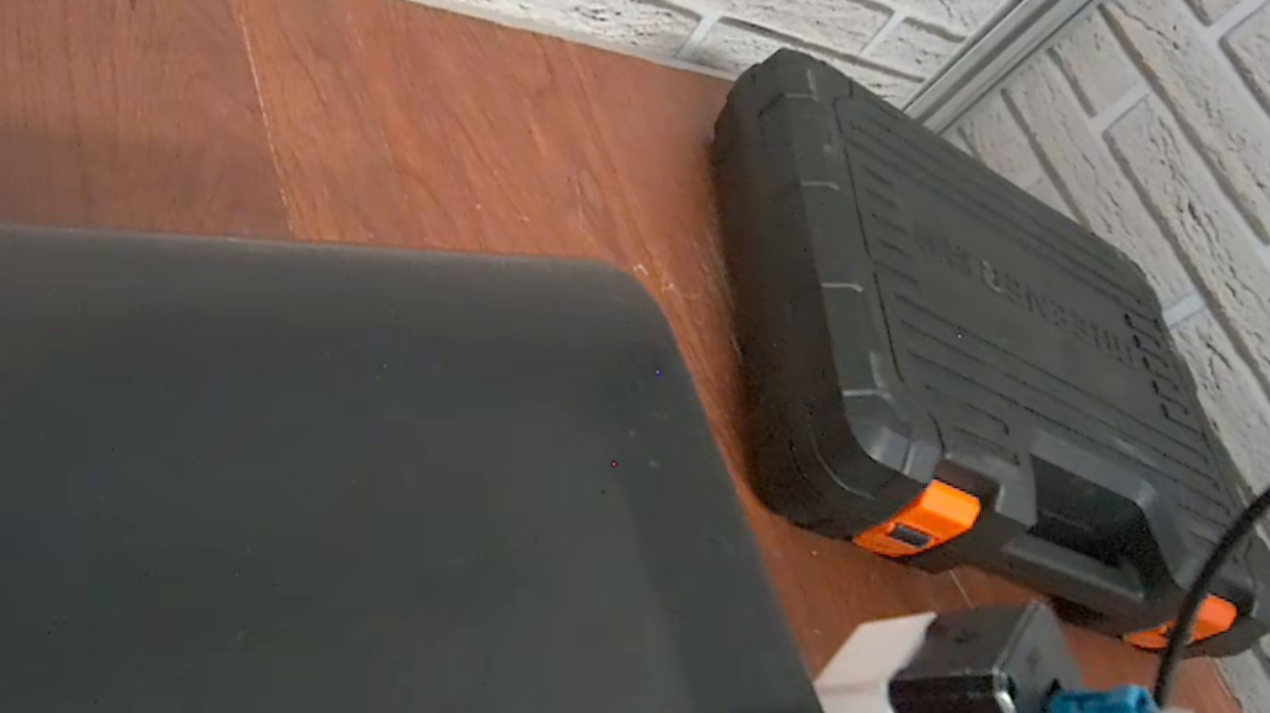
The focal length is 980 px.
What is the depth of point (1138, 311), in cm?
67.4
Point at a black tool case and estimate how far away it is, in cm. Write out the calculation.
Location: (953, 336)
Opposite edges: (727, 241), (1210, 545)
Apparent size = √((1210 - 727)² + (545 - 241)²) = 571 px
Real size ≈ 32.0 cm
Distance = focal length · real size / apparent size = 980 · 32.0 / 571 = 54.9 cm
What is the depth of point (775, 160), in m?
0.529
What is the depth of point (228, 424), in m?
0.140
